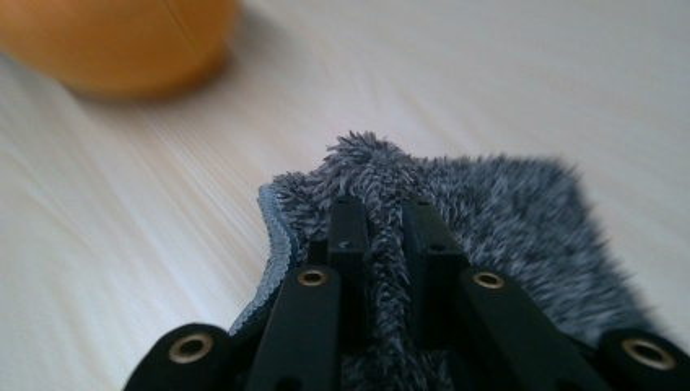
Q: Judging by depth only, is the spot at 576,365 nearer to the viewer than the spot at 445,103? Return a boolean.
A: true
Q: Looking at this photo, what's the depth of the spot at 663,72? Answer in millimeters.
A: 196
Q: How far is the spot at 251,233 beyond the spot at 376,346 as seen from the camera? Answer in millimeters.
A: 72
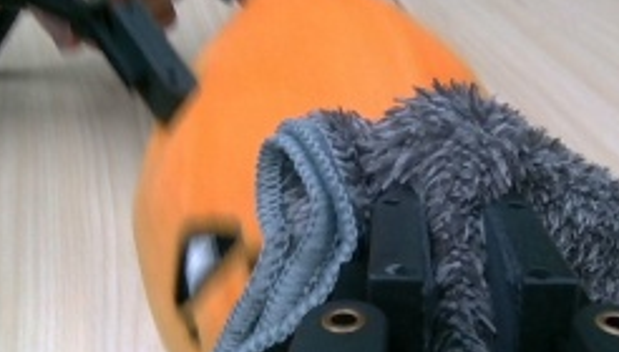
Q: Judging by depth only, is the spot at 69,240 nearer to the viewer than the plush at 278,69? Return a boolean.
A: false
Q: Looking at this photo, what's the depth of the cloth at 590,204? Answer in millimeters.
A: 90
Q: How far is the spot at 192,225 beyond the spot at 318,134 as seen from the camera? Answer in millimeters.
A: 24
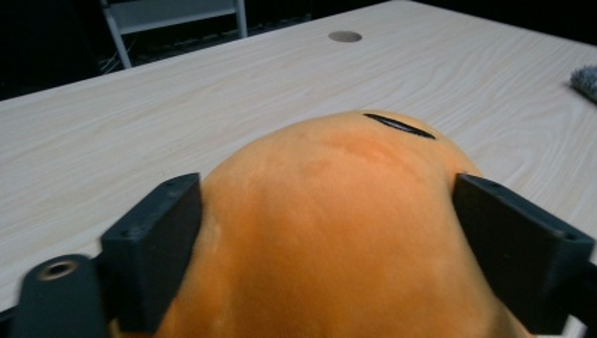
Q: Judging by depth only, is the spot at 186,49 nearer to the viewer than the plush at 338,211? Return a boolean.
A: false
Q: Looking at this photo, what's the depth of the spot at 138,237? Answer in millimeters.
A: 60
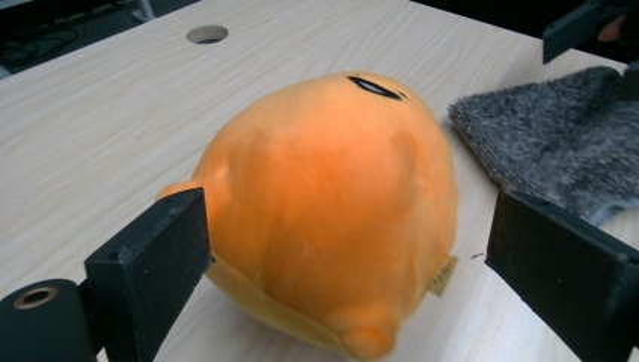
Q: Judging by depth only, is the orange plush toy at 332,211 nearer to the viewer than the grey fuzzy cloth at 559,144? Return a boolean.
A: true
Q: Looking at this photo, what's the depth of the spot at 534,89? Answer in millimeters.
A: 268
